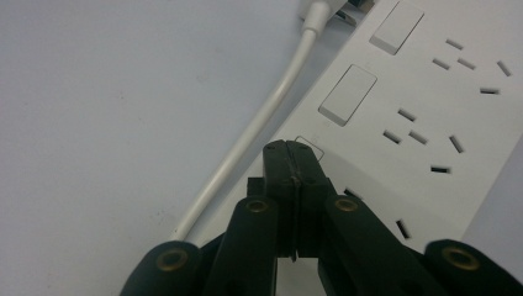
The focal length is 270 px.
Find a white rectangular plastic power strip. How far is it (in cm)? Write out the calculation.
Position in the image: (412, 138)
Opposite edges: (352, 36), (507, 156)
Size in pixels = sqrt((507 - 352)^2 + (156 - 36)^2) = 196 px
True size ≈ 8.3 cm
Distance = focal length * true size / size in pixels = 270 * 8.3 / 196 = 11.4 cm
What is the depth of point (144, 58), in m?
0.166
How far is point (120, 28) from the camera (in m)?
0.174
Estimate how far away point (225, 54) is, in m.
0.162
